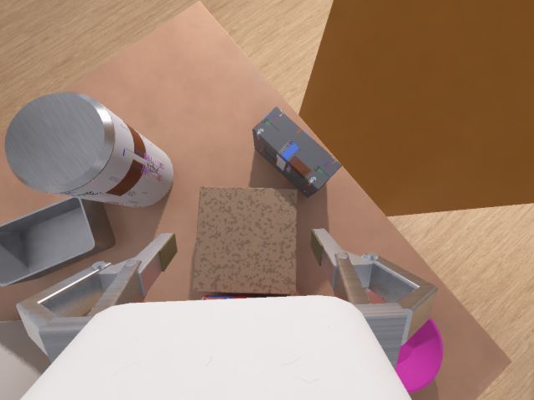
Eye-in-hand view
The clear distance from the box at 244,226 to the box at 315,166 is 0.009 metres.
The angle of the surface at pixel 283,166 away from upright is 0 degrees.
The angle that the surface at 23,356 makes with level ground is 78 degrees.
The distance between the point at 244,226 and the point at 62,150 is 0.146 metres.
